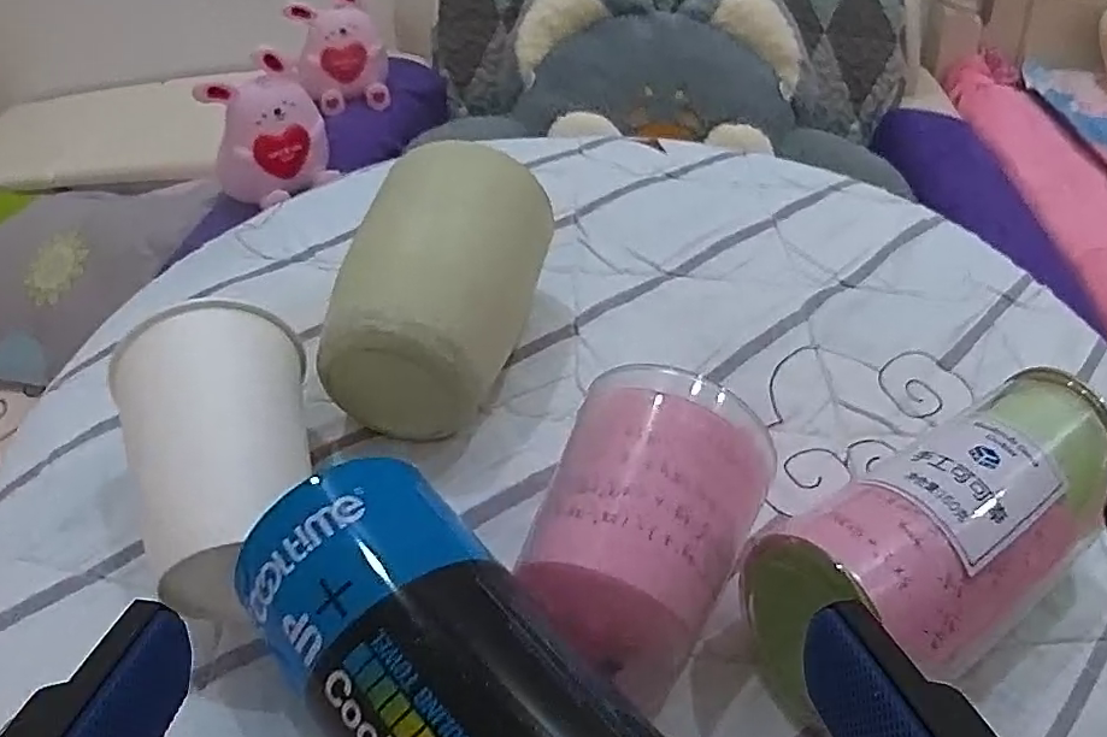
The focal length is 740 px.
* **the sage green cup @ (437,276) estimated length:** 121 mm
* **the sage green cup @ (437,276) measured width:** 72 mm
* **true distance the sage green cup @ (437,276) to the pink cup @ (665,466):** 107 mm
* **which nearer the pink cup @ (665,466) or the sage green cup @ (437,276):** The pink cup
